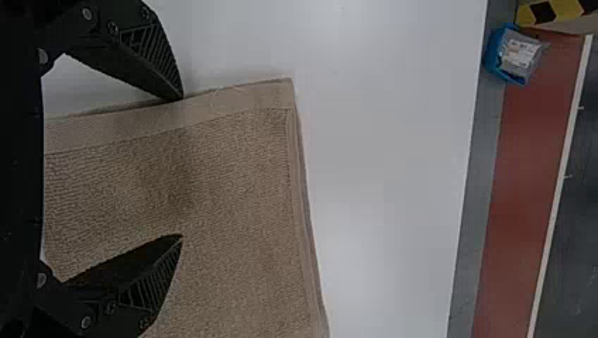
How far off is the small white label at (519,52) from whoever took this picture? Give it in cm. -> 152.3 cm.
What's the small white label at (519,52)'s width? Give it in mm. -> 133 mm.
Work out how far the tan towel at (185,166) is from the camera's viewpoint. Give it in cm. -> 19.5 cm.
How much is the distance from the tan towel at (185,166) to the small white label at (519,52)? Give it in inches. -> 73.7 in.
